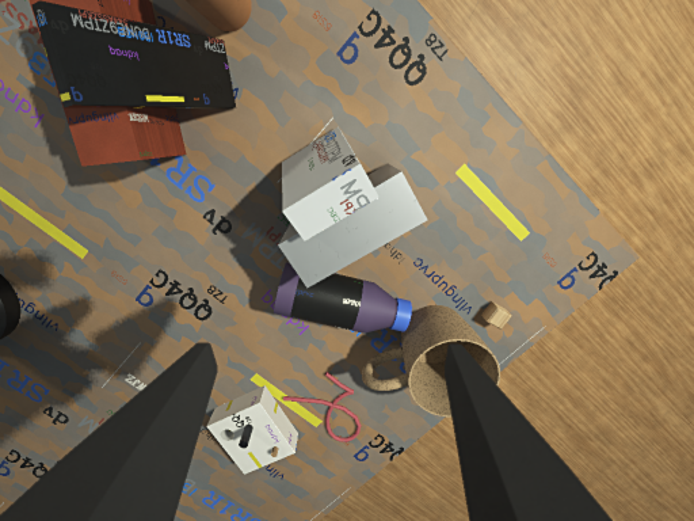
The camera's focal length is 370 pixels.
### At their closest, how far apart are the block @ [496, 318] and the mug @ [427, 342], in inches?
~0.7 in

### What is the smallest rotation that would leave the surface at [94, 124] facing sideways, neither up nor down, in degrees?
~90 deg

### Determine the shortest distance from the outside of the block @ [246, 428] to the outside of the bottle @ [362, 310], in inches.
~4.0 in

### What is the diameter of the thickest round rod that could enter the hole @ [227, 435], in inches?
~0.6 in

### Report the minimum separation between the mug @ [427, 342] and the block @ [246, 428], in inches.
~4.3 in

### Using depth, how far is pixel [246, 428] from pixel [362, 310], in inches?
~7.1 in

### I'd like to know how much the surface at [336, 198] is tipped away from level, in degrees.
~16 deg

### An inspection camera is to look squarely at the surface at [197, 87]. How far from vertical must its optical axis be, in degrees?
~61 deg

